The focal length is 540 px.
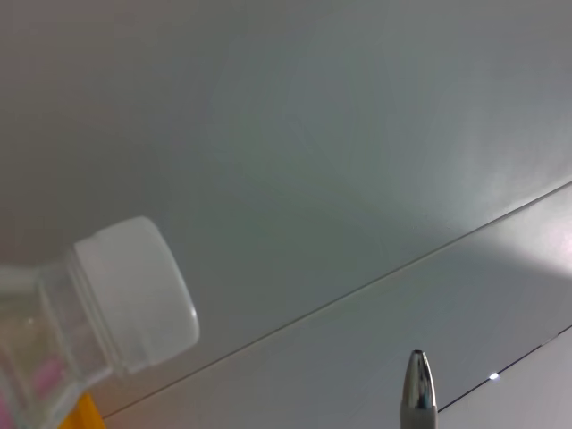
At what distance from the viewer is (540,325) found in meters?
0.967

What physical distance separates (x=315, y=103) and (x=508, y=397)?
29.03 inches

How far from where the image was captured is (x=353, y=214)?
0.567 meters

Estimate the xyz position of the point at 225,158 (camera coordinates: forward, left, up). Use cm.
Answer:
(44.9, 4.5, 4.8)

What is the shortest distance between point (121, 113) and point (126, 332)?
11.84 inches

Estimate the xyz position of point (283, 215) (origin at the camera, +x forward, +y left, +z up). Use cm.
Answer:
(51.8, -0.4, 0.1)

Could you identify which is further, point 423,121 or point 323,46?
point 423,121

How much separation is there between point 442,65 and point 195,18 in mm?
258

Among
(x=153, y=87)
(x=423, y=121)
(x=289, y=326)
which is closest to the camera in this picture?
(x=153, y=87)

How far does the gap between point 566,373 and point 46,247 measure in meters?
0.930

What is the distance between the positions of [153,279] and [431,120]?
0.487 m

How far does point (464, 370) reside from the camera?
90.7 cm

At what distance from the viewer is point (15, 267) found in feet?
1.341

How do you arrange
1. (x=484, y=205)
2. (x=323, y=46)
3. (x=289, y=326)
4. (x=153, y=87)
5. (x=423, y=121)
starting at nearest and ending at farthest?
(x=153, y=87)
(x=323, y=46)
(x=423, y=121)
(x=289, y=326)
(x=484, y=205)

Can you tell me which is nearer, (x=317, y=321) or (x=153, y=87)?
(x=153, y=87)

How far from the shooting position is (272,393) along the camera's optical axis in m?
0.665

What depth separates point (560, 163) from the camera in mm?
729

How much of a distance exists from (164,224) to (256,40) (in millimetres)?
166

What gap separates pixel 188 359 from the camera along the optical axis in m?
0.559

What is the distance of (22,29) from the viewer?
0.328 meters

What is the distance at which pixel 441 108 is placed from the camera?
0.552 m

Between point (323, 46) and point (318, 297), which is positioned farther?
point (318, 297)

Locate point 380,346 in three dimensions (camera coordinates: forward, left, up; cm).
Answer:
(73.5, -13.5, -17.5)
